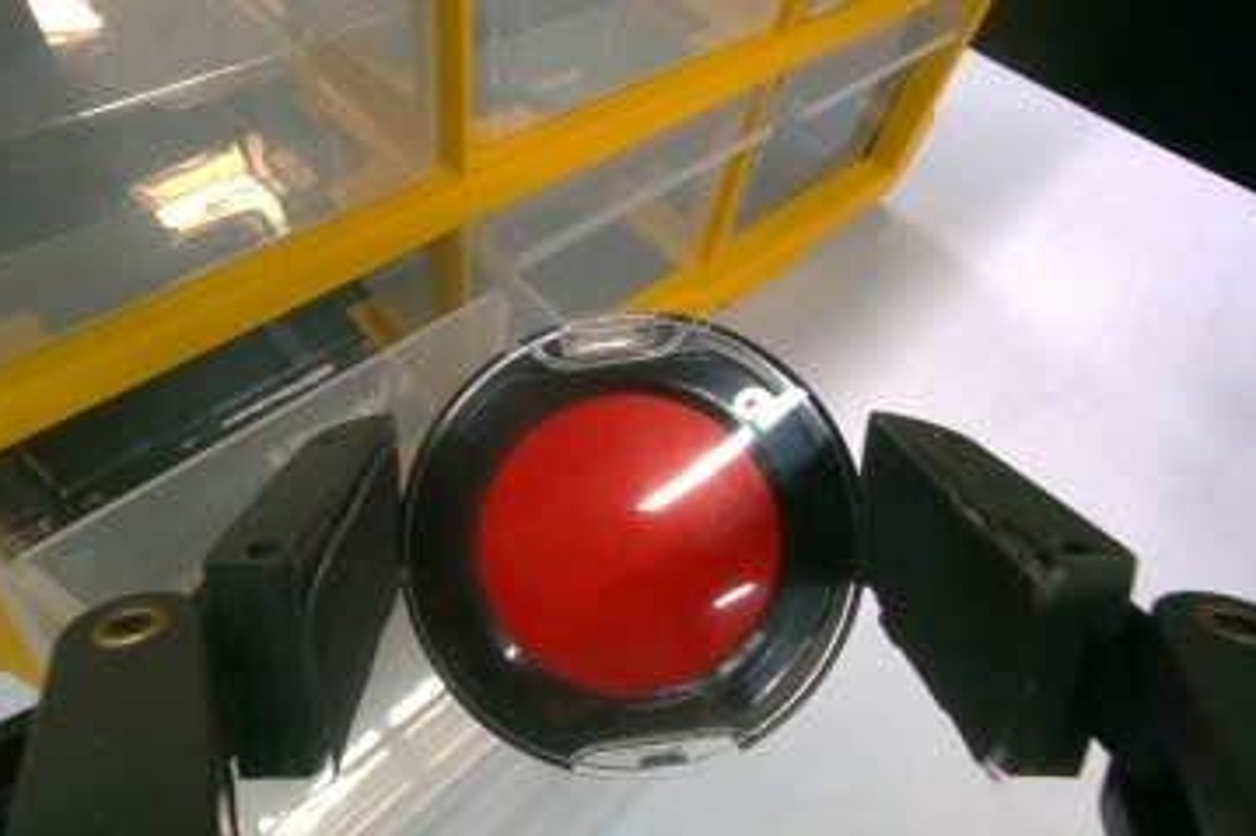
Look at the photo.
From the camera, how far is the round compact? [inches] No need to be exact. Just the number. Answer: 3
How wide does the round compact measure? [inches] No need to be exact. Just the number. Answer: 2
